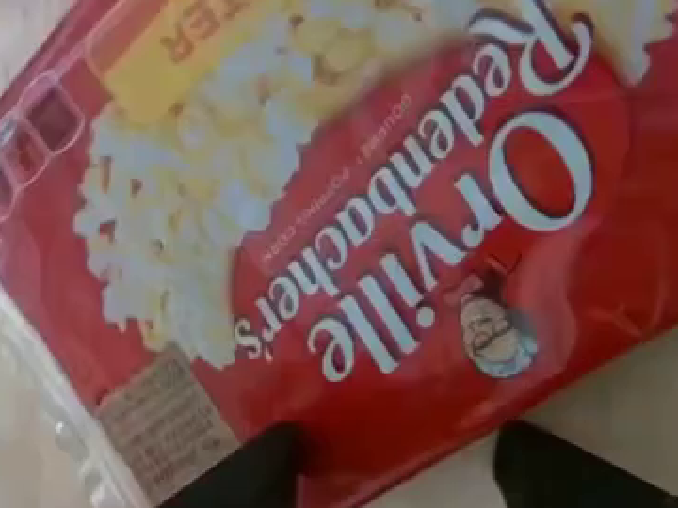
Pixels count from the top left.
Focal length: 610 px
the popcorn bag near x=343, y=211 side relative to gripper (left/right): Left.
Own-frame vertical TCP shift toward the popcorn bag: Up.
